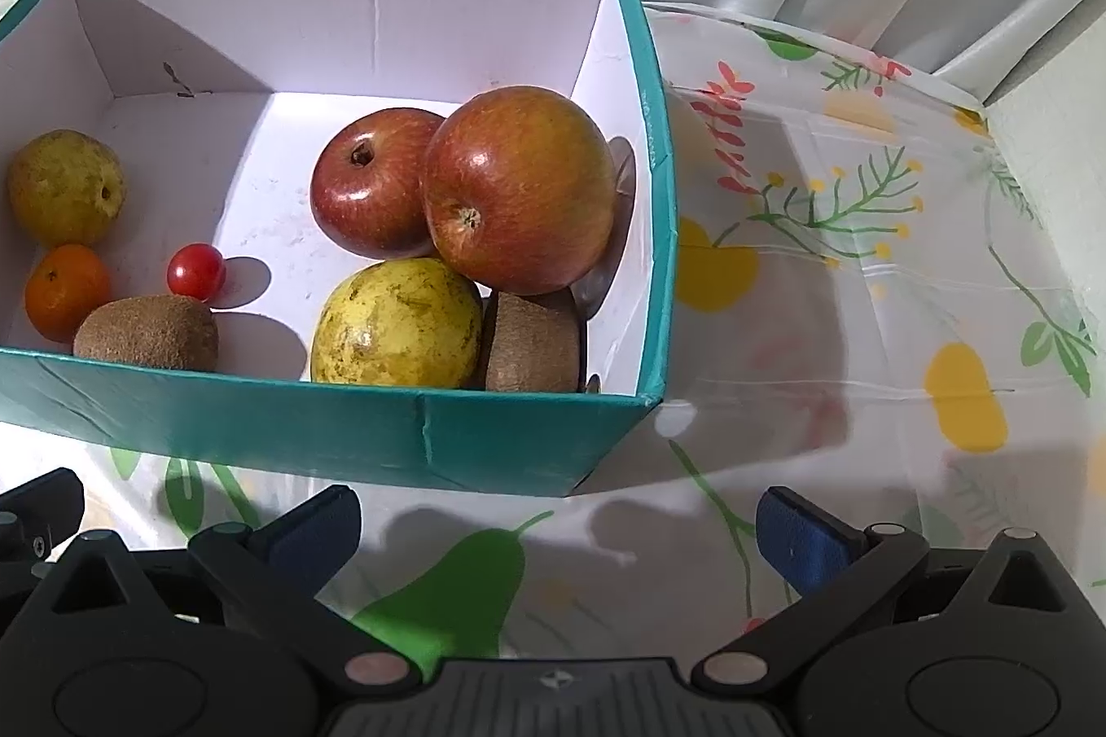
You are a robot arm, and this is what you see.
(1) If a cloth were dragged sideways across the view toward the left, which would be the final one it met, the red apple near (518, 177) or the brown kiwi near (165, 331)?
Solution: The brown kiwi
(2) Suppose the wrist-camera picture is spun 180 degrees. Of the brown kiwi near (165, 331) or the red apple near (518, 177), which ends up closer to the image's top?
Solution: The brown kiwi
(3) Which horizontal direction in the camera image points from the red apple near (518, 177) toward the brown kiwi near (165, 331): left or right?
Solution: Left
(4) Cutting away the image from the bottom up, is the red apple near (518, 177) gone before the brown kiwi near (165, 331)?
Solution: No
